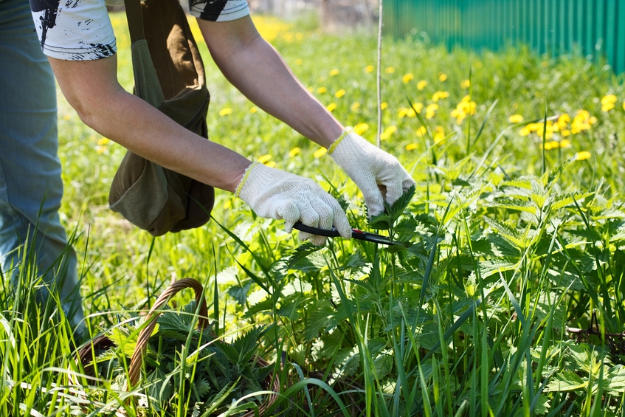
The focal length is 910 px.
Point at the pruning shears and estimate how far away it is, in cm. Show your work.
Pixel: (353, 235)
Opposite edges: (293, 226), (405, 243)
Apparent size = √((405 - 293)² + (243 - 226)²) = 113 px
True size ≈ 18.8 cm
Depth = focal length · true size / apparent size = 910 · 18.8 / 113 = 151.4 cm
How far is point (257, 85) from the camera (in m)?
1.732
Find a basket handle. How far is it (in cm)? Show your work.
Pixel: (153, 318)
Opposite edges: (127, 387), (196, 280)
Apparent size = √((196 - 127)² + (387 - 280)²) = 127 px
True size ≈ 18.6 cm
Depth = focal length · true size / apparent size = 910 · 18.6 / 127 = 133.3 cm
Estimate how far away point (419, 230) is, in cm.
149.6
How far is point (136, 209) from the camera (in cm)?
163.1
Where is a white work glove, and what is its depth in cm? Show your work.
Pixel: (291, 201)
Opposite edges: (243, 177), (350, 229)
Apparent size = √((350 - 243)² + (229 - 177)²) = 119 px
True size ≈ 19.4 cm
Depth = focal length · true size / apparent size = 910 · 19.4 / 119 = 148.4 cm
